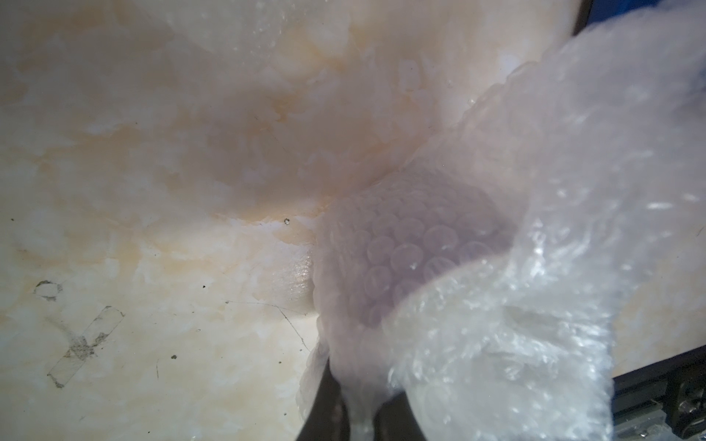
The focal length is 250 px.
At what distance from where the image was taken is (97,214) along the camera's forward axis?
138 millimetres

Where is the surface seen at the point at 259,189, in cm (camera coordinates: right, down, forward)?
(-5.6, -1.4, 14.7)

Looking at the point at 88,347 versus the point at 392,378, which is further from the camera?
the point at 88,347

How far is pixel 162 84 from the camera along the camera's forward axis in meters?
0.126

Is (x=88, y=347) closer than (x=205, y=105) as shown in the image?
No

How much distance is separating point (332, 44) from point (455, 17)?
7.1cm

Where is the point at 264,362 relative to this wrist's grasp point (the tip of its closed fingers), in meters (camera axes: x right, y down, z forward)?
(-0.066, 0.051, 0.084)

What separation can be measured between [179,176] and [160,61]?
0.054 metres

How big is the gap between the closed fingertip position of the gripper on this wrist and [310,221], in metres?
0.082

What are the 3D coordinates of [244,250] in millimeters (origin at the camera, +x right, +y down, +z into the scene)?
(-69, 21, 155)

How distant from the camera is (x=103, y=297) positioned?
0.492ft

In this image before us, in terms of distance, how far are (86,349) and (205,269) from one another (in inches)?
3.59

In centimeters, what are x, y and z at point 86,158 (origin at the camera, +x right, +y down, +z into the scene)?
(-14.1, -2.7, 13.0)

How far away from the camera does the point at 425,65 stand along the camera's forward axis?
142mm

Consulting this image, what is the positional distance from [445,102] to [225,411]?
25.6cm

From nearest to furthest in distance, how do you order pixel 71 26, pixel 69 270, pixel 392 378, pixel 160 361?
pixel 392 378 → pixel 71 26 → pixel 69 270 → pixel 160 361

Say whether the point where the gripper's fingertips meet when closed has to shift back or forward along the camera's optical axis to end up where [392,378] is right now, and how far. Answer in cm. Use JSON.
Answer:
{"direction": "back", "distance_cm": 2.8}

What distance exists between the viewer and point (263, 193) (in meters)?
0.148

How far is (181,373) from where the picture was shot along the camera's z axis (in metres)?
0.172

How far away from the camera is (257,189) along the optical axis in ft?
0.481

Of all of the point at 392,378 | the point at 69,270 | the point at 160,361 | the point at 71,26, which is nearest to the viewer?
the point at 392,378

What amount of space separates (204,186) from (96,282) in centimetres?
8.6

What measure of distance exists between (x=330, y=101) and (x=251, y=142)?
49mm

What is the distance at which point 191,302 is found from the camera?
159mm

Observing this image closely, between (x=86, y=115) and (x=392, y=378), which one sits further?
(x=86, y=115)

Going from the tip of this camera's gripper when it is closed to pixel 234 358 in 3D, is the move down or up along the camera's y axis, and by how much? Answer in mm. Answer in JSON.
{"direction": "down", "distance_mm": 45}

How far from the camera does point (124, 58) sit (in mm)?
121
